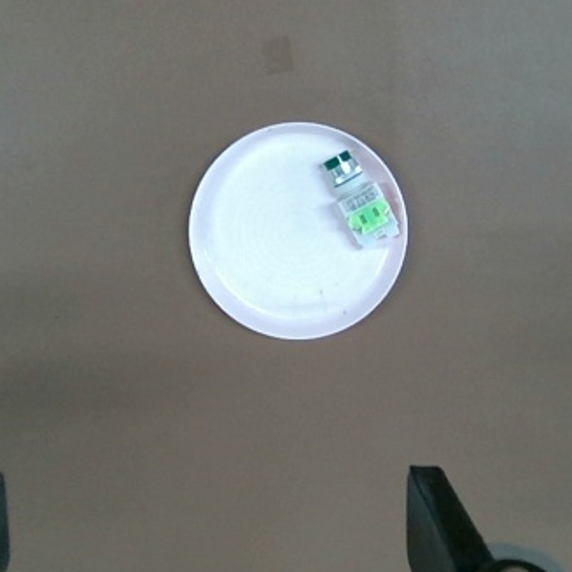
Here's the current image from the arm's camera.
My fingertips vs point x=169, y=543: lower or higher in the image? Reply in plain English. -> The fingertips are higher in the image.
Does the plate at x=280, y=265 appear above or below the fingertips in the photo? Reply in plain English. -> In the photo, the plate at x=280, y=265 is above the fingertips.
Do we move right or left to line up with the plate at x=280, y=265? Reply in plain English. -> To center on the plate at x=280, y=265, the arm must translate right.
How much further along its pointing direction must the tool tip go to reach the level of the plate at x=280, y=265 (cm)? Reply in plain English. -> For the fingertips to be even with the plate at x=280, y=265, the arm must advance 42.8 centimetres.
